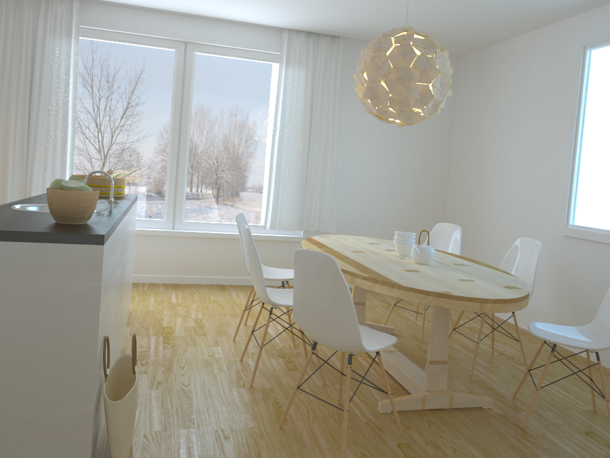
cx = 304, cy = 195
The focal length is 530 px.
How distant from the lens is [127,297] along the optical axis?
3825mm

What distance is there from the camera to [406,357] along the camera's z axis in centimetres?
371

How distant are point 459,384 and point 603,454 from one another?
888mm

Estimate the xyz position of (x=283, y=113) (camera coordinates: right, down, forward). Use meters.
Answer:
(-0.22, -0.86, 5.56)

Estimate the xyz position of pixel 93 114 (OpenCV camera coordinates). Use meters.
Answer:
(-2.09, -0.80, 5.20)

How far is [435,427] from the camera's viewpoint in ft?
8.81

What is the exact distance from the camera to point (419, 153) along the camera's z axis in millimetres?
6014

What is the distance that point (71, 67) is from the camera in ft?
16.3

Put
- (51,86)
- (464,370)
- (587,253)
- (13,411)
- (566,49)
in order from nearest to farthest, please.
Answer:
1. (13,411)
2. (464,370)
3. (587,253)
4. (566,49)
5. (51,86)

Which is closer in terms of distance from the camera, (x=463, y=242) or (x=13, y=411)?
(x=13, y=411)

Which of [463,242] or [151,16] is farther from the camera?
[463,242]

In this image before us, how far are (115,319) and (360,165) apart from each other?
11.7 ft

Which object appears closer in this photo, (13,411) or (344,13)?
(13,411)

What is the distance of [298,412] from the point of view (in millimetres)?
2730

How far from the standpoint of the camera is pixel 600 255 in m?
3.96

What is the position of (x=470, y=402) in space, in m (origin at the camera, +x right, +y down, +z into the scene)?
(0.92, 1.15, 2.93)

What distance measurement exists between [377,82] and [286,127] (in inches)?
94.1

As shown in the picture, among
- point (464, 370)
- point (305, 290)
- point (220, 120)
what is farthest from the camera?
point (220, 120)

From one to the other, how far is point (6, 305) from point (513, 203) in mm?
4335

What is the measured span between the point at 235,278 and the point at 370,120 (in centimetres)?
226

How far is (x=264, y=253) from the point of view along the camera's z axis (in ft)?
18.5

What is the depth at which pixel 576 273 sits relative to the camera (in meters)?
4.16

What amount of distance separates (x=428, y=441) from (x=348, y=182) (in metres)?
3.55
